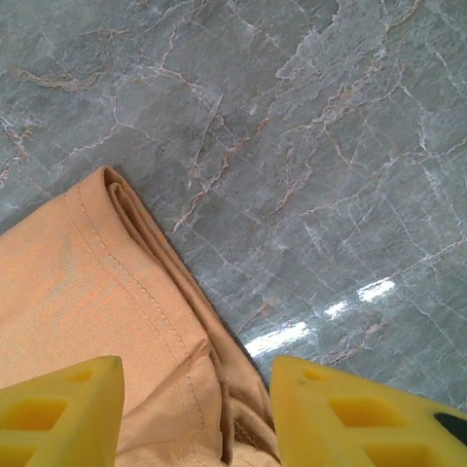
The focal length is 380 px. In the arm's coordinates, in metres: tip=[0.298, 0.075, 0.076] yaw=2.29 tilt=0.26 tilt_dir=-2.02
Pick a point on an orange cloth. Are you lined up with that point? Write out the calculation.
Orange cloth: pixel (82, 282)
Spot straight below the gripper: (212, 285)
Offset right in the image ≈ -0.050 m
Offset up in the image ≈ 0.002 m
Image right, in the arm's axes = (cos(yaw), sin(yaw)) = (cos(2.29), sin(2.29)) = (-0.659, 0.752)
Image up, in the arm's axes = (-sin(yaw), cos(yaw)) = (-0.752, -0.659)
Move = offset right * image right + offset up * image up = -0.050 * (-0.659, 0.752) + 0.002 * (-0.752, -0.659) = (0.031, -0.039) m
New position = tip + move = (0.298, 0.075) + (0.031, -0.039) = (0.329, 0.036) m
Length of the move = sqrt(0.031^2 + (-0.039)^2) = 0.050 m
Lined up (within 0.02 m)? 0.050 >= 0.02, so no
